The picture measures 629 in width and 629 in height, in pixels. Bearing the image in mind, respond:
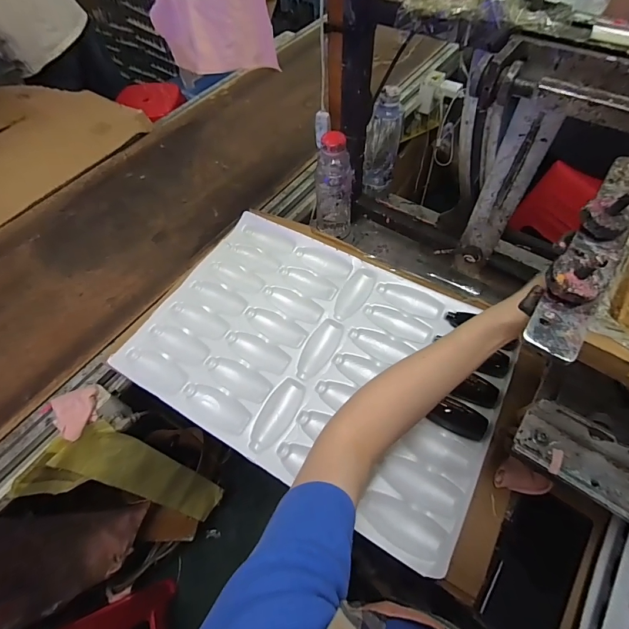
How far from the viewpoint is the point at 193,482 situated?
3.321 ft

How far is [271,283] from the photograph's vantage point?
0.639m

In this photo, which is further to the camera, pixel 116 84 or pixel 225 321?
pixel 116 84

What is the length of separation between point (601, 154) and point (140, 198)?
1.307 meters

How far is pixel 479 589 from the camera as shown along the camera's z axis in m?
0.421

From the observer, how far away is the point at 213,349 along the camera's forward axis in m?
0.577

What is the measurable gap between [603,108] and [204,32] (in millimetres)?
441

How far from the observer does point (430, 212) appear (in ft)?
2.454

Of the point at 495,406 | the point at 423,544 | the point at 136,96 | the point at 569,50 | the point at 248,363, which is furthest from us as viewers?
the point at 136,96

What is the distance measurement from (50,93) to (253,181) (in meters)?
0.802

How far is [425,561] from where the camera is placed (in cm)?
41.2

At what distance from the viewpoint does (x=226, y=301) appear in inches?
24.45

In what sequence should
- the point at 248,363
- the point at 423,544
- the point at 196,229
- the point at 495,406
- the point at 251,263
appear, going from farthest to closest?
the point at 196,229 → the point at 251,263 → the point at 248,363 → the point at 495,406 → the point at 423,544

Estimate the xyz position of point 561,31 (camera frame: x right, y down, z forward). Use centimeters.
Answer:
(24.3, -27.9, 36.0)

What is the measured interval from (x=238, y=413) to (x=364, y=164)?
483mm

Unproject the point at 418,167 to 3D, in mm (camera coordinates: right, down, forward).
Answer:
(424, -600, 1491)

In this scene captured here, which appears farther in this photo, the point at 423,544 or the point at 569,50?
the point at 423,544

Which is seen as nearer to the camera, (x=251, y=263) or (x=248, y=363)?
(x=248, y=363)

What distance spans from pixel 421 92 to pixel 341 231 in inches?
28.07

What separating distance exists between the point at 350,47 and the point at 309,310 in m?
0.374

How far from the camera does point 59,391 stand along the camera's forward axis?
619mm

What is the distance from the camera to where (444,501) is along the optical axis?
1.471ft

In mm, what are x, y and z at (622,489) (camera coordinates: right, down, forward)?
(279, 158, 330)
